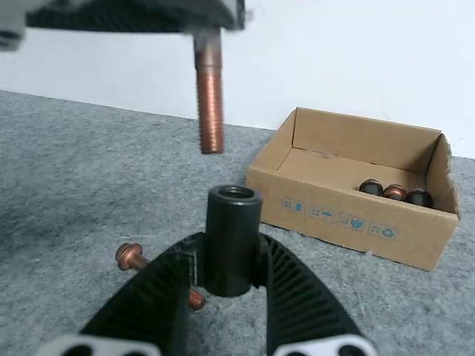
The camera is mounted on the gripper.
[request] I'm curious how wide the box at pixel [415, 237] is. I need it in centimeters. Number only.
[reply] 15.7
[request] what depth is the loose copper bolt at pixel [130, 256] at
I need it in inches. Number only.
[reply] 9.5
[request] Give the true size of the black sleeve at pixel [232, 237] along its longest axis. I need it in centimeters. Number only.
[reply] 3.9
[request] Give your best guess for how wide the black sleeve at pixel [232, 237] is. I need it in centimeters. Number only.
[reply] 2.0
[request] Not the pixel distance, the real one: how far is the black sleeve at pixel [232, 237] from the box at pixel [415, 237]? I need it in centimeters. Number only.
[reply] 18.0
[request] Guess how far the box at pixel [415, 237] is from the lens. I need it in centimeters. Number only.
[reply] 23.7
